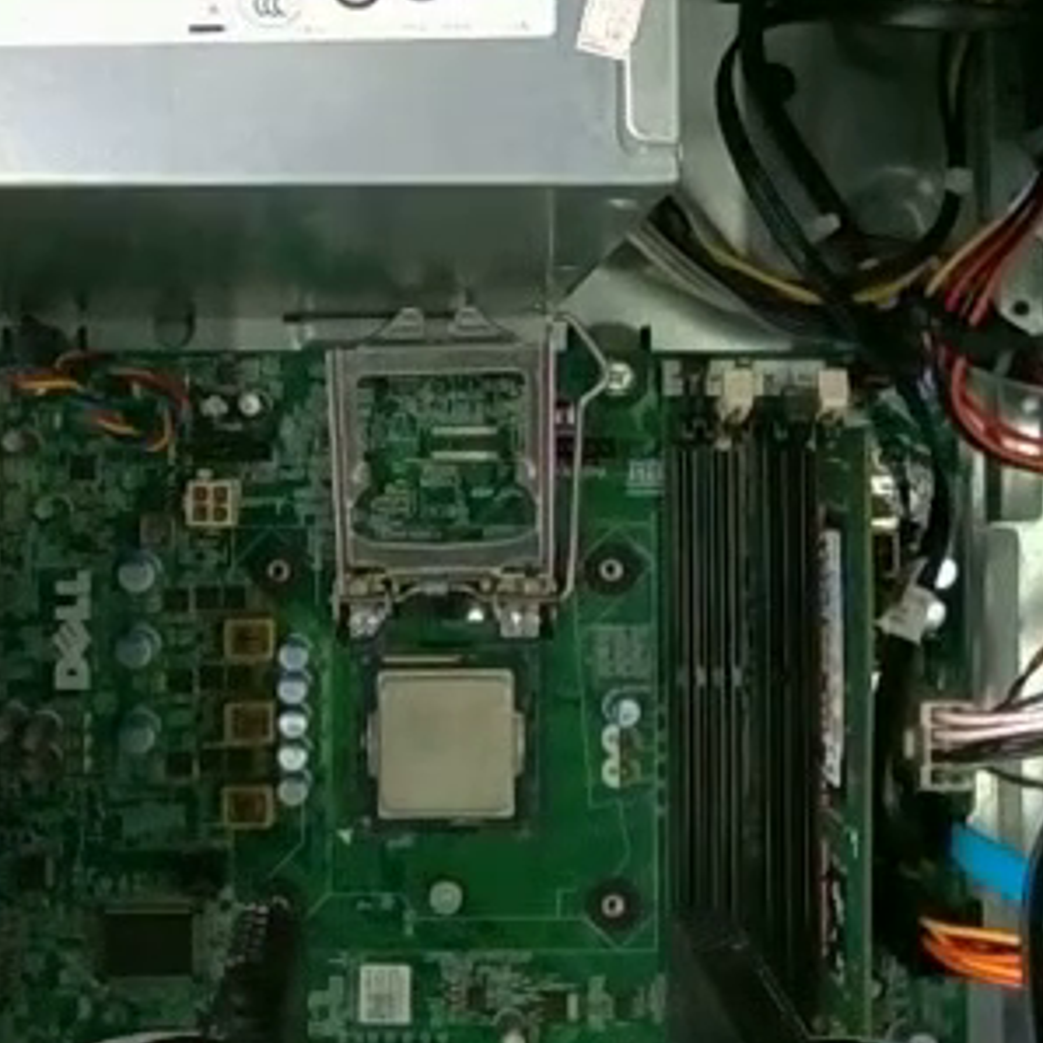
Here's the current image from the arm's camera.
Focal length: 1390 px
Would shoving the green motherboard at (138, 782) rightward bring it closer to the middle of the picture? Yes.
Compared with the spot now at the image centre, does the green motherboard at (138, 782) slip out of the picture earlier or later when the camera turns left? Later.
